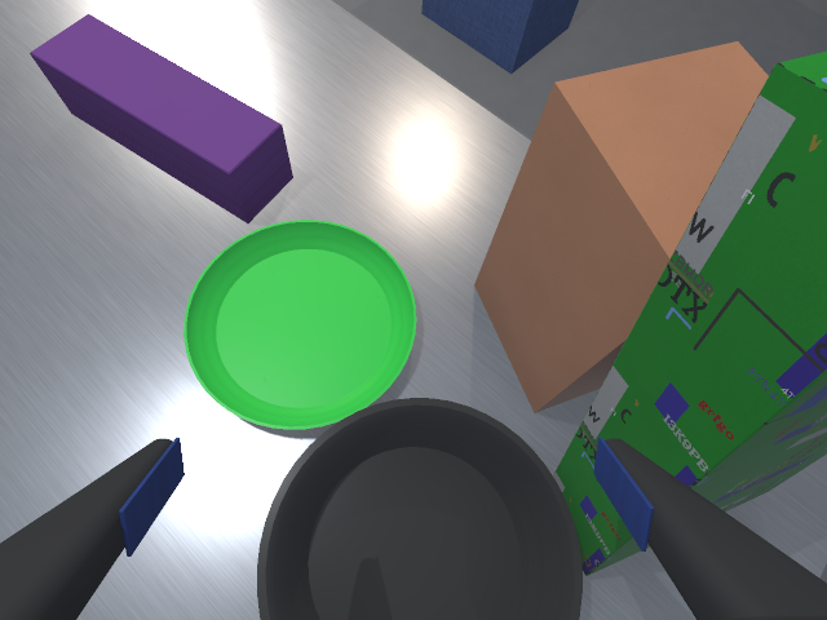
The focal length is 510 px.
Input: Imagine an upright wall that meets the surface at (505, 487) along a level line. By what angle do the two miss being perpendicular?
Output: 66°
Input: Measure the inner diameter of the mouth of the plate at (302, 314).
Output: 13.1 centimetres
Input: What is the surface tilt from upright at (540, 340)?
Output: 0°
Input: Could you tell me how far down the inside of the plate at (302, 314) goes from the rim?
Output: 1.2 centimetres
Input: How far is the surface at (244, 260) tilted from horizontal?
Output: 36°
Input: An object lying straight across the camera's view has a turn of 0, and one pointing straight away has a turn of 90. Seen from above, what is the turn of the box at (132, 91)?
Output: 33°
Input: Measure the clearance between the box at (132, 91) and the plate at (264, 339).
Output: 1.7 centimetres
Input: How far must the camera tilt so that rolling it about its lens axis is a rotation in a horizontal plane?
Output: 25°
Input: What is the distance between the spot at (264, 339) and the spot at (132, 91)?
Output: 17.4 centimetres
